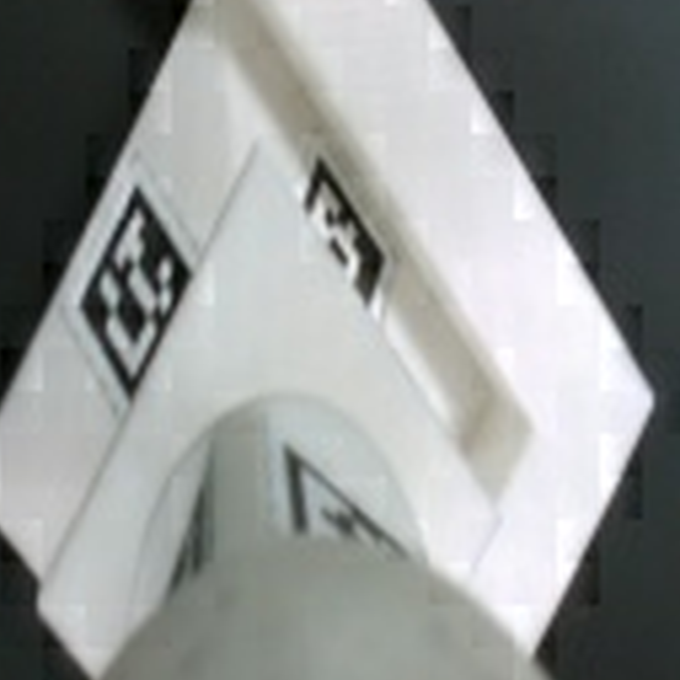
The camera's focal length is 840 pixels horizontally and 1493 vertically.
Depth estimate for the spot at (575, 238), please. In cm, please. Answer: Estimated at 21.4 centimetres.
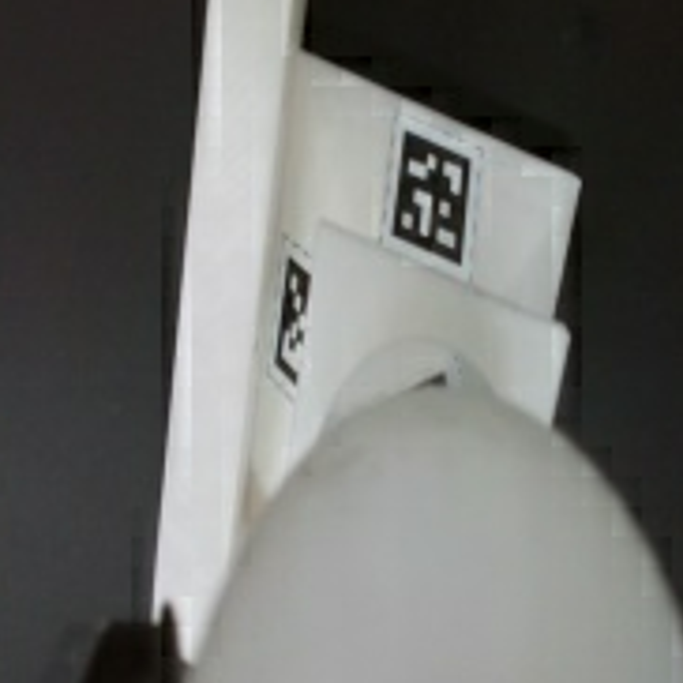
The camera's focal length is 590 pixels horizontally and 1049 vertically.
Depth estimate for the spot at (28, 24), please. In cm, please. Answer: Estimated at 18.4 centimetres.
